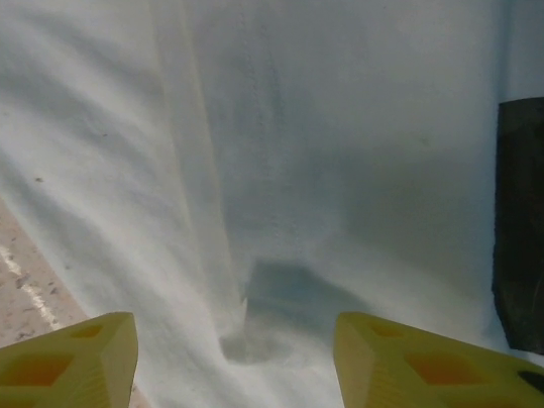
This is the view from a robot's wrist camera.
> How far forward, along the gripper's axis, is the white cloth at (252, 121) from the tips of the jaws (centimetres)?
5.0 cm
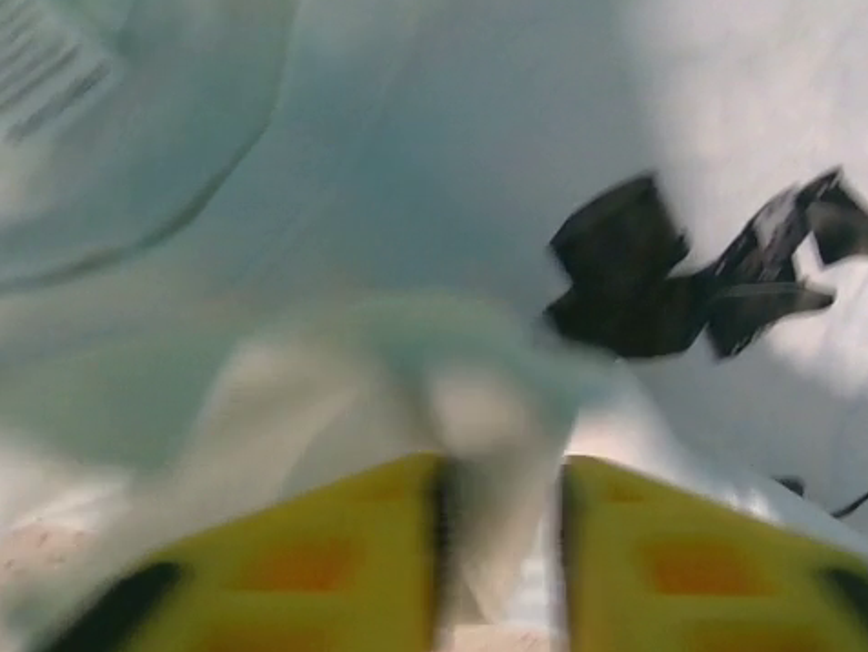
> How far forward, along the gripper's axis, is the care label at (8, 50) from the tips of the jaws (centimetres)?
6.4 cm
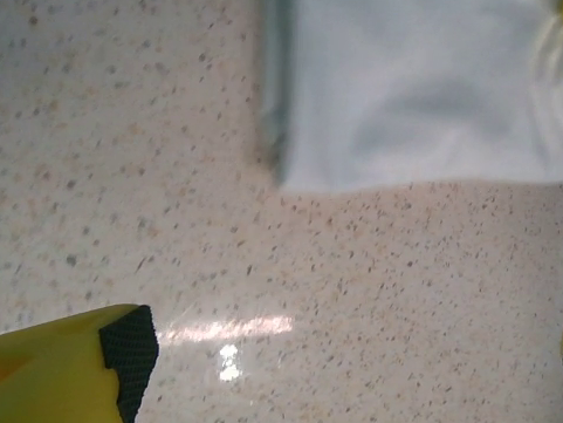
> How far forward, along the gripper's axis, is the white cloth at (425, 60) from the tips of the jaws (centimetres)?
16.2 cm
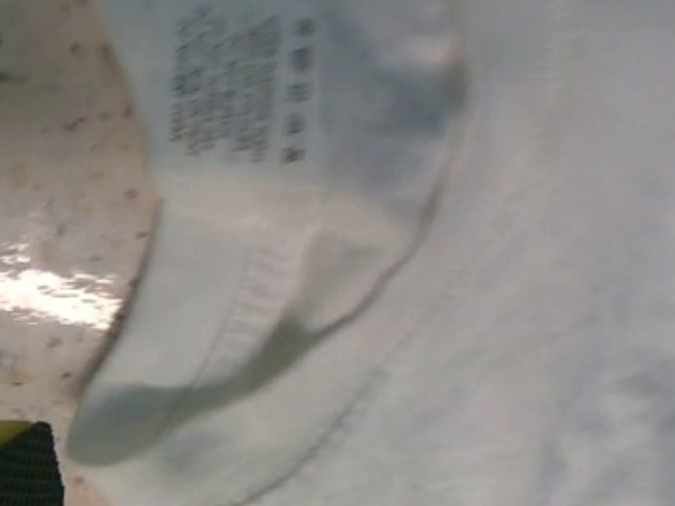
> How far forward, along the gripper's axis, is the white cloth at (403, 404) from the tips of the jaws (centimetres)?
6.9 cm
